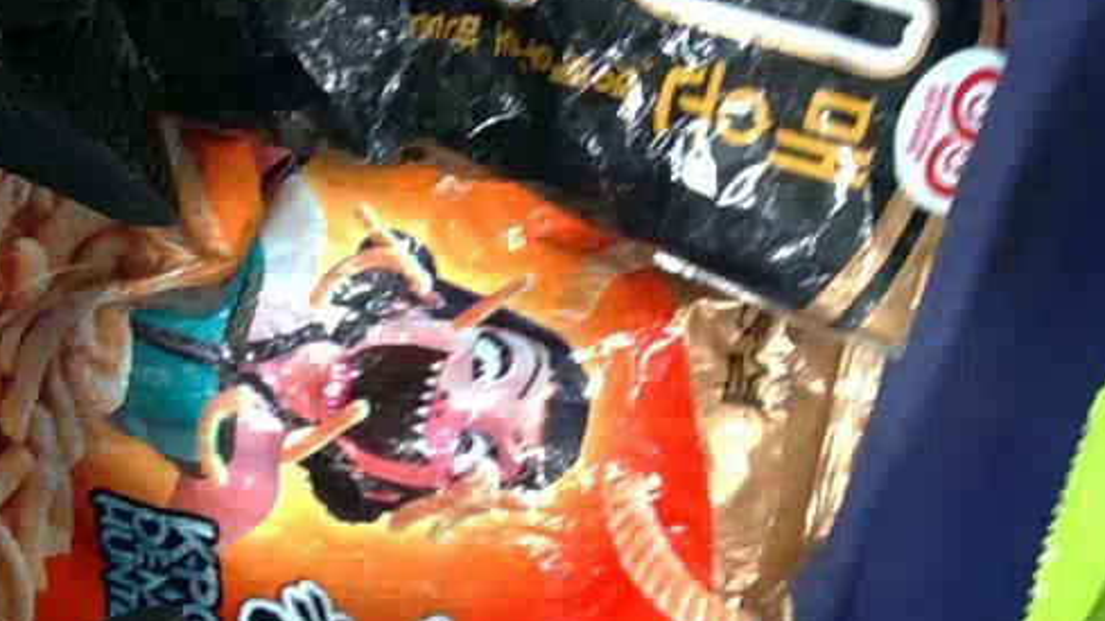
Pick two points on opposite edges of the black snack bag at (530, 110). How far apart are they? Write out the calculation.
Physical size ≈ 14.7 cm
Edge pixels: (177, 110), (984, 110)
Size in the image = 984 - 177 = 807 px
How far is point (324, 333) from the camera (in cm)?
18.3
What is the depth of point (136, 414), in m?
0.195
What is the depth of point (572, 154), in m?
0.155
